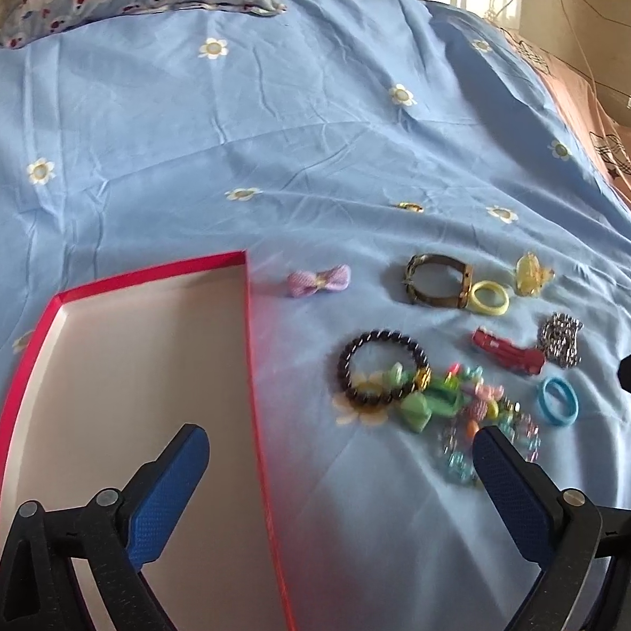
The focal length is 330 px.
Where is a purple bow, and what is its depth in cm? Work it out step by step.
Location: (319, 280)
Edge pixels: (288, 285), (350, 276)
Apparent span = √((350 - 288)² + (285 - 276)²) = 63 px
Real span ≈ 4.9 cm
Depth = focal length × real span / apparent span = 330 × 4.9 / 63 = 25.7 cm
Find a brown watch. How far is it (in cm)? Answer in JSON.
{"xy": [436, 281], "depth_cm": 27.6}
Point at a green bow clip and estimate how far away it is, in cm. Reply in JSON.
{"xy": [423, 407], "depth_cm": 18.4}
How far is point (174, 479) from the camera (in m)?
0.081
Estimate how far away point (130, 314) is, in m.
0.250
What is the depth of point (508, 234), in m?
0.315
